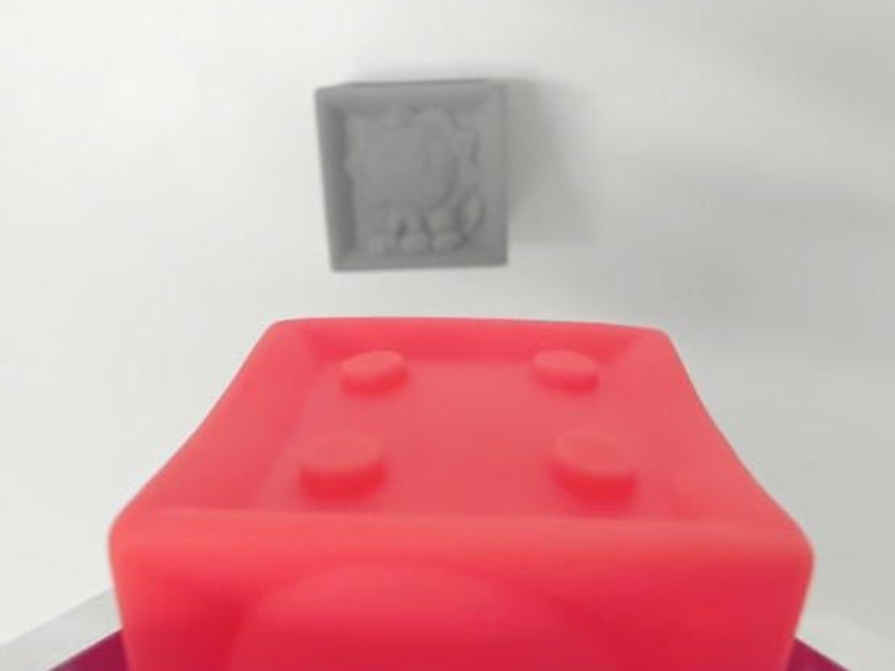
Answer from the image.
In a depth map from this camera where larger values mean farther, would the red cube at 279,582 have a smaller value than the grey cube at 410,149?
yes

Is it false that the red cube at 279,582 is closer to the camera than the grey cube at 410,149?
no

